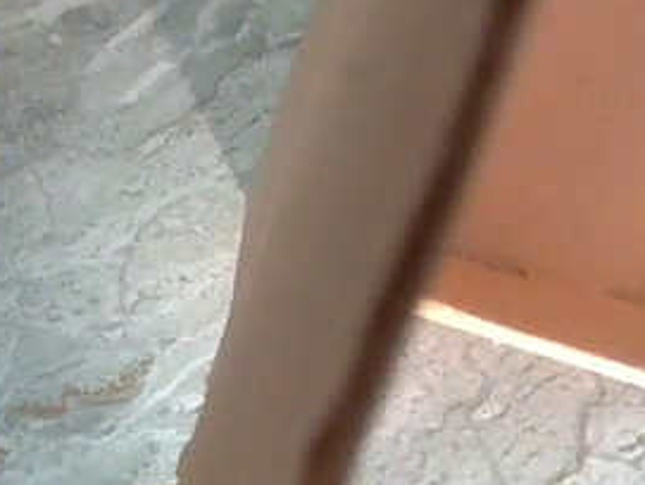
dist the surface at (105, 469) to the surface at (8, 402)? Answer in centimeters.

3 cm

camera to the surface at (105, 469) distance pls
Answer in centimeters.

21 cm

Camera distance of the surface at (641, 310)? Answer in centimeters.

21 cm

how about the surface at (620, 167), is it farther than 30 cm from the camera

No

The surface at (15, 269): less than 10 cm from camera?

No

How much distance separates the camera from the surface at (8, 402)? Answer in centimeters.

20 cm

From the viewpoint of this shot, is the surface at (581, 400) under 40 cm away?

Yes

